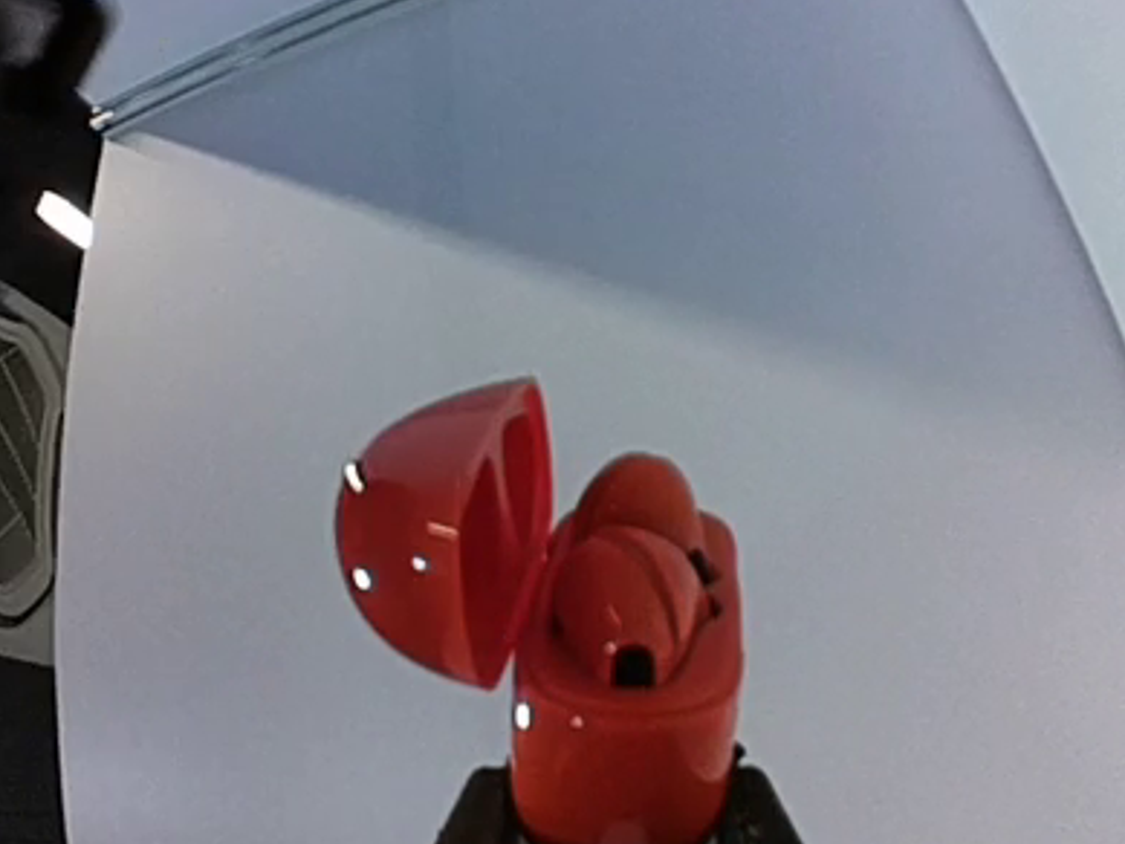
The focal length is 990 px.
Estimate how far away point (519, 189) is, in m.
0.85
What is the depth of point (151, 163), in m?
1.02
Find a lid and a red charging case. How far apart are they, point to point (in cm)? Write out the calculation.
Lid: at (443, 501), depth ≈ 8.1 cm
Red charging case: at (611, 605), depth ≈ 8.0 cm
Gap across the image ≈ 1.7 cm
Depth gap = 8.1 − 8.0 = 0.1 cm
Straight-line distance = √(gap across the image² + depth gap²) = √(1.7² + 0.1²) = 1.7 cm
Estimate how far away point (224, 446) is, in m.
0.82
